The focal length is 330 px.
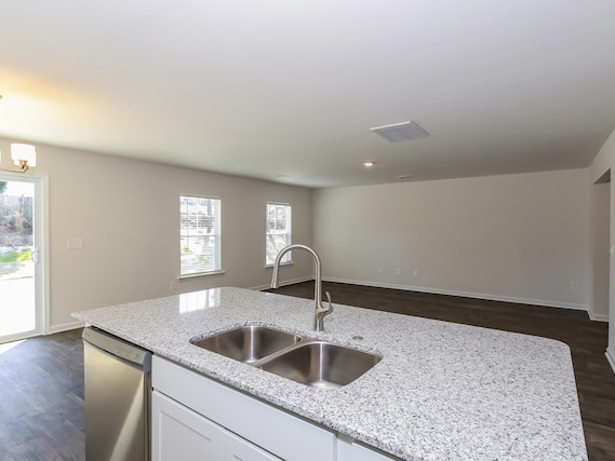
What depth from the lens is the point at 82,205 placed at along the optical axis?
4.36m

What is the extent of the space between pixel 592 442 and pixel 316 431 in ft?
7.50

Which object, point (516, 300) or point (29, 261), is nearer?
point (29, 261)

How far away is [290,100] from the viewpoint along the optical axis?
8.45 ft

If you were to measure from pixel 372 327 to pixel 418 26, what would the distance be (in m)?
1.51

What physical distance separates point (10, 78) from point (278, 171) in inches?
149

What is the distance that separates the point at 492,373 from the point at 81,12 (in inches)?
90.5

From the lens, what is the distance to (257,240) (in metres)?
6.95

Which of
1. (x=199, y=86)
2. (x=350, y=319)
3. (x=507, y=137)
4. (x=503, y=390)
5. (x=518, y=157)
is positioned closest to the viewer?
(x=503, y=390)

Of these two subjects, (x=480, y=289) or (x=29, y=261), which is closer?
(x=29, y=261)

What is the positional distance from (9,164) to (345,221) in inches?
239

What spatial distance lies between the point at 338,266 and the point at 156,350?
6898mm

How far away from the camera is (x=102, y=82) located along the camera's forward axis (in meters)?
2.26

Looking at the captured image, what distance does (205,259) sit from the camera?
6.00 meters

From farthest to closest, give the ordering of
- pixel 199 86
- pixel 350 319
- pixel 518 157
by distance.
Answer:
pixel 518 157 > pixel 199 86 > pixel 350 319

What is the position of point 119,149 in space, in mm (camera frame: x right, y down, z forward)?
(-2419, -1045, 4244)

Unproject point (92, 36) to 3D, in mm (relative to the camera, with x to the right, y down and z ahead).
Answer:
(-1115, -1010, 1710)

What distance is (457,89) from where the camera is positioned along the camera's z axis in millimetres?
2338

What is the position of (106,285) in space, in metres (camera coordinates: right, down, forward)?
(-2.81, 0.77, 4.61)

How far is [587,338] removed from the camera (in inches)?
156

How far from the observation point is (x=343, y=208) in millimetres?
7995

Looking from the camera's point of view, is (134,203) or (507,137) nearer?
(507,137)

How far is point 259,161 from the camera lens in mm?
4871
